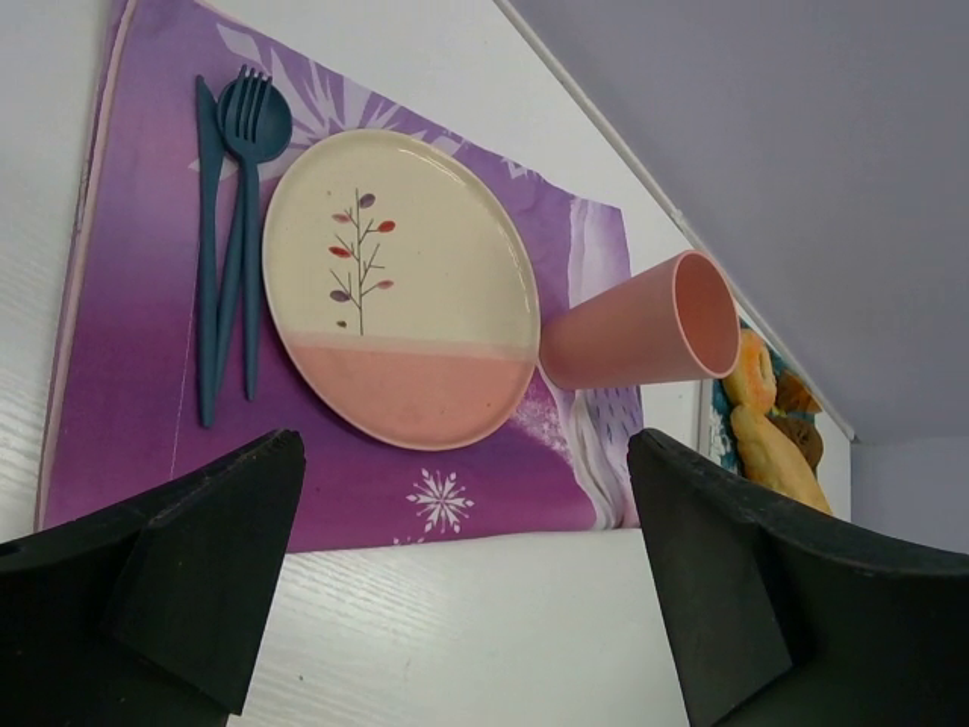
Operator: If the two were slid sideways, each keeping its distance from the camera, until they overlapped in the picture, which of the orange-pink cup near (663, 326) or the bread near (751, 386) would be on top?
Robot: the orange-pink cup
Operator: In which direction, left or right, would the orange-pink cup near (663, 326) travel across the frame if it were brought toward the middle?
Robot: left
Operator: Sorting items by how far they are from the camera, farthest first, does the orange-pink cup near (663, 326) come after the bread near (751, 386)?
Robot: yes
